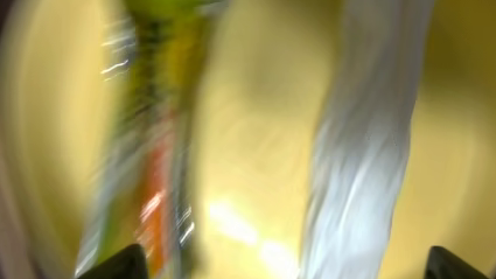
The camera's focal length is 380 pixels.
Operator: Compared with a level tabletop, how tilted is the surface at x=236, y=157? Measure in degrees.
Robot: about 0 degrees
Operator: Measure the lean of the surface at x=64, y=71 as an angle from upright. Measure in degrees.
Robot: about 53 degrees
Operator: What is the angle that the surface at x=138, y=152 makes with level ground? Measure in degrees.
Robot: about 16 degrees
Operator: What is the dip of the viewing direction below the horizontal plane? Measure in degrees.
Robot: about 71 degrees
